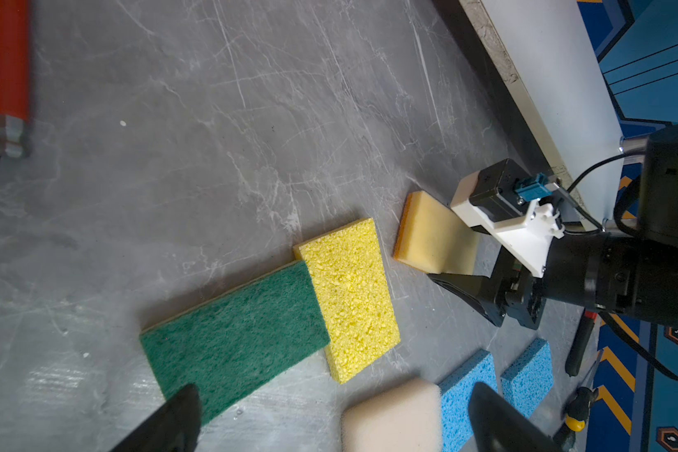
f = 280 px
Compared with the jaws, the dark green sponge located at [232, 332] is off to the left.
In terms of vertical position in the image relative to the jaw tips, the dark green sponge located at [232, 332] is further up.
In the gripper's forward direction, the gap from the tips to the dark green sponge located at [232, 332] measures 7.8 centimetres.
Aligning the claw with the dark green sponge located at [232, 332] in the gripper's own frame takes 7.0 centimetres to the left and 4.6 centimetres down.
